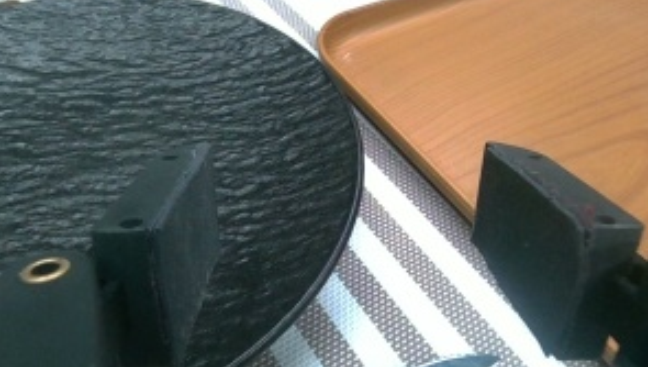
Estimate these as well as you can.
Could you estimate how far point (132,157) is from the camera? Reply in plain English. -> Approximately 217 millimetres.
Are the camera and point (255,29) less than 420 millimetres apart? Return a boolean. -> True
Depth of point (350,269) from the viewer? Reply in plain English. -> The depth is 191 millimetres.
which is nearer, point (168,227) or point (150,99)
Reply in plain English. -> Point (168,227) is the nearer one.
